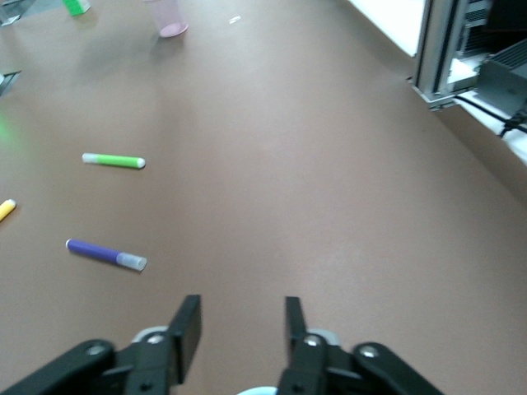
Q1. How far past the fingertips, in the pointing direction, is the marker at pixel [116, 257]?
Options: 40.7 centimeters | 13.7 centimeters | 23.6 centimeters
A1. 23.6 centimeters

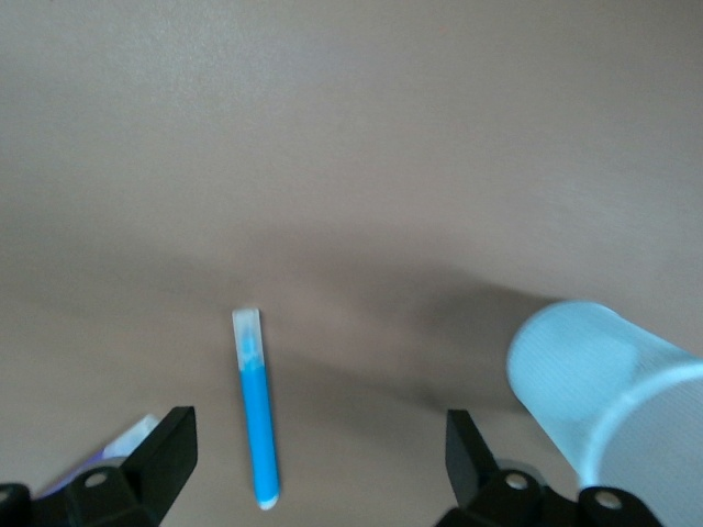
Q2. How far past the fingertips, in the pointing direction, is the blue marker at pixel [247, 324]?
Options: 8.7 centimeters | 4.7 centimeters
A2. 8.7 centimeters

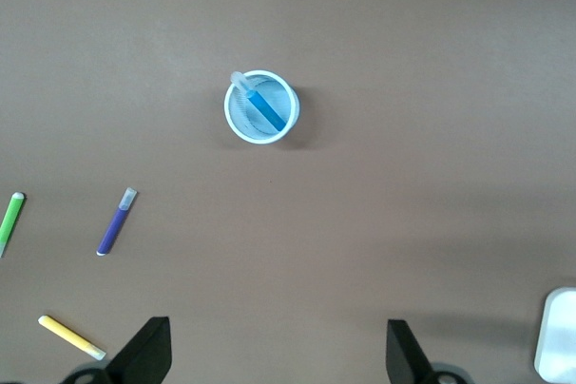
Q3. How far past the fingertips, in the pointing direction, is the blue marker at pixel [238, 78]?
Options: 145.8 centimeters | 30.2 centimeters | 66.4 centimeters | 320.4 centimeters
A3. 30.2 centimeters

